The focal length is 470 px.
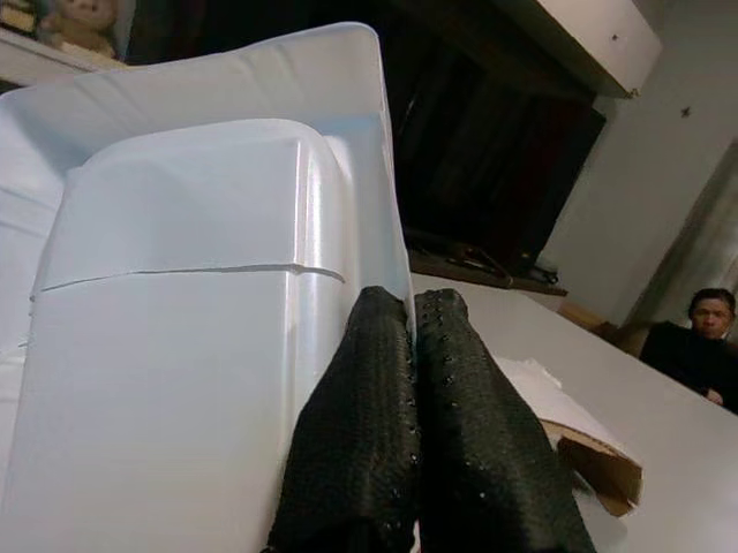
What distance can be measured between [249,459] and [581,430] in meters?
0.341

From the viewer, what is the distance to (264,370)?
85mm

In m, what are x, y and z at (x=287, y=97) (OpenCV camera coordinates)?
(-0.023, -0.049, 0.134)

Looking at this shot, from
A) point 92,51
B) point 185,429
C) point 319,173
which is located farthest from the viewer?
point 92,51

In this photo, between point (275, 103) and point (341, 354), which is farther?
point (275, 103)

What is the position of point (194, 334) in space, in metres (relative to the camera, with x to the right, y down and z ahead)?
(-0.033, 0.013, 0.090)

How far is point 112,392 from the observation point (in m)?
0.089

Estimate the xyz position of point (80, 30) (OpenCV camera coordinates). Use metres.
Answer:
(-0.584, -0.485, 0.951)

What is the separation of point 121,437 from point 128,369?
0.042 feet

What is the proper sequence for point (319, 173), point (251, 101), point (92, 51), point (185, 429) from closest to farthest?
1. point (185, 429)
2. point (319, 173)
3. point (251, 101)
4. point (92, 51)

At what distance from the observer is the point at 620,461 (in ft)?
1.221

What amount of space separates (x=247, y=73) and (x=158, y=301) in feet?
0.238

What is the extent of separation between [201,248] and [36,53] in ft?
3.170

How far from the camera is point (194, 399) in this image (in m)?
0.084

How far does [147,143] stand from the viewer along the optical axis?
0.117 meters

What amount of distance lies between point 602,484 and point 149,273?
0.420 m

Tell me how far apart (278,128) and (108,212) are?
44 millimetres

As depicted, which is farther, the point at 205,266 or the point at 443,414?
the point at 205,266

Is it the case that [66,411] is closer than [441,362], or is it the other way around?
[441,362]

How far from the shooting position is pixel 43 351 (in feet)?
0.323

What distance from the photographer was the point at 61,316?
0.100 m

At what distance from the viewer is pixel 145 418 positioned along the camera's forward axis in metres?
0.085

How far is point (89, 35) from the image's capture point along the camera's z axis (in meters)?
0.963
